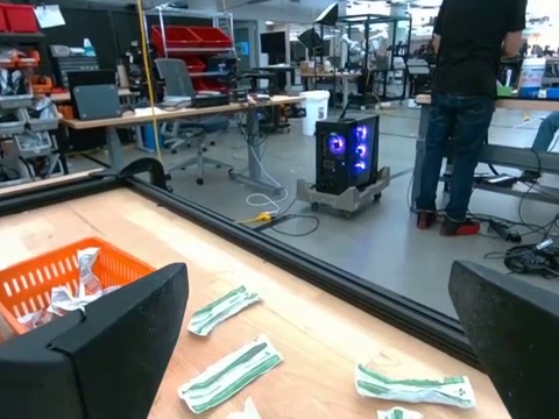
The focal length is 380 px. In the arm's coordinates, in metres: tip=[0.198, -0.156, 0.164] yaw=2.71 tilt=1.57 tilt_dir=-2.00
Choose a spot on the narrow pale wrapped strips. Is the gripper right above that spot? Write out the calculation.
Narrow pale wrapped strips: at (227, 371)
Spot straight below the gripper: below the picture
Error right in the picture: about -0.062 m
Error up in the picture: about 0.152 m
Picture right, in the arm's axes = (cos(yaw), sin(yaw)) = (cos(2.71), sin(2.71)) = (-0.908, 0.418)
Picture up, in the arm's axes = (-sin(yaw), cos(yaw)) = (-0.418, -0.908)
Move = error right * picture right + error up * picture up = -0.062 * (-0.908, 0.418) + 0.152 * (-0.418, -0.908) = (-0.007, -0.164) m
Target = tip + move = (0.198, -0.156) + (-0.007, -0.164) = (0.191, -0.320) m
Length of the move = sqrt((-0.007)^2 + (-0.164)^2) = 0.164 m
Lined up (within 0.02 m)? 0.164 >= 0.02, so no
